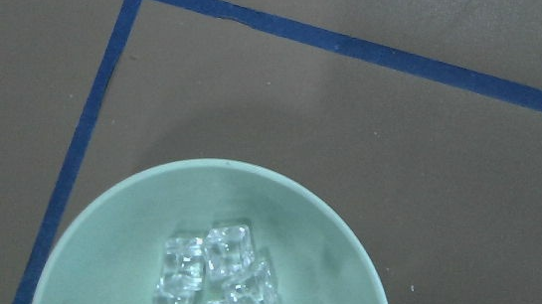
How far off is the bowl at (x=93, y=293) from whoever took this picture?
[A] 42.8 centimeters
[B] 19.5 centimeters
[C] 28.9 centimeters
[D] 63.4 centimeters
B
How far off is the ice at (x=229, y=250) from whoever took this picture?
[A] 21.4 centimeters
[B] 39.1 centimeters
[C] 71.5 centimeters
A
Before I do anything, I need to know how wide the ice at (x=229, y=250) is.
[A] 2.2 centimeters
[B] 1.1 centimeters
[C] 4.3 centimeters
A
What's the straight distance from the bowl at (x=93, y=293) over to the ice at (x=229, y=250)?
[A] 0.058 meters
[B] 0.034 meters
A
